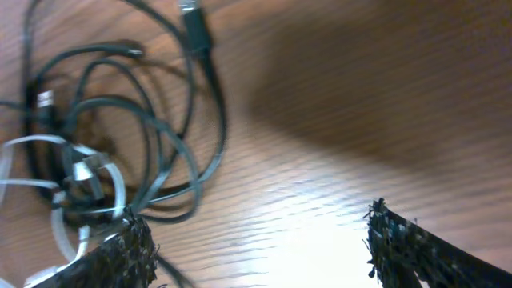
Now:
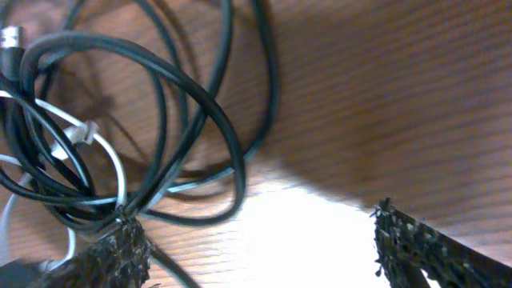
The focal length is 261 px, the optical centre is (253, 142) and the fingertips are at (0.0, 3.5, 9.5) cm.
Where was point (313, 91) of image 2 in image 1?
[249, 129]
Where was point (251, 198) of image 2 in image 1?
[206, 204]
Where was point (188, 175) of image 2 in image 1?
[164, 191]
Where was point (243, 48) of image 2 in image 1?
[202, 102]
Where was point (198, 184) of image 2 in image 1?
[170, 196]
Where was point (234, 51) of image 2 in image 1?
[195, 104]
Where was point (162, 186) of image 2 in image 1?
[148, 195]
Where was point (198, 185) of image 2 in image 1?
[170, 197]
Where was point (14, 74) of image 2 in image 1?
[51, 123]
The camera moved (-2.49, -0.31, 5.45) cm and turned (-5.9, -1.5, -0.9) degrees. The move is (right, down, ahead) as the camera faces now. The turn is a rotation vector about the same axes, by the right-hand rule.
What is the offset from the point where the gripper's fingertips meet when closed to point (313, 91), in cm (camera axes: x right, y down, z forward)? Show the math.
Same point in image 1: (249, 129)
Lens distortion: small
Without the rotation = (249, 129) rotated by (5.9, 1.5, 0.9) degrees = (256, 102)
Shift in x = 256 - 313 = -57 px
Pixels from centre = 256 - 253 = 3 px
Depth = (focal length · move right - pixels from centre · move ahead) / shift = (261 · (-2.49) - 3 · 5.45) / (-57) = (-649.89 - 16.35) / (-57) = -666.24 / (-57) = 11.7 cm
Right of the camera = (x - centre x) · depth / focal length = (313 - 253) · 11.7 / 261 = 2.7 cm
Down from the camera = (y - centre y) · depth / focal length = (91 - 142) · 11.7 / 261 = -2.3 cm
From the fingertips = (right, down, depth) - fingertips = (2.7, -2.3, 11.7) - (0.0, 3.5, 9.5) = (2.7, -5.8, 2.2) cm
Between the fingers? no
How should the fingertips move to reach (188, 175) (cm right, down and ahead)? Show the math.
Same point in image 1: (164, 191)
Lens distortion: small
Without the rotation = (164, 191) rotated by (5.9, 1.5, 0.9) degrees = (172, 162)
Shift in x = 172 - 188 = -16 px
Pixels from centre = 172 - 253 = -81 px
Depth = (focal length · move right - pixels from centre · move ahead) / shift = (261 · (-2.49) - (-81) · 5.45) / (-16) = (-649.89 - (-441.45)) / (-16) = -208.44 / (-16) = 13.0 cm
Right of the camera = (x - centre x) · depth / focal length = (188 - 253) · 13.0 / 261 = -3.2 cm
Down from the camera = (y - centre y) · depth / focal length = (175 - 142) · 13.0 / 261 = 1.6 cm
From the fingertips = (right, down, depth) - fingertips = (-3.2, 1.6, 13.0) - (0.0, 3.5, 9.5) = (-3.2, -1.9, 3.5) cm
Between the fingers? no
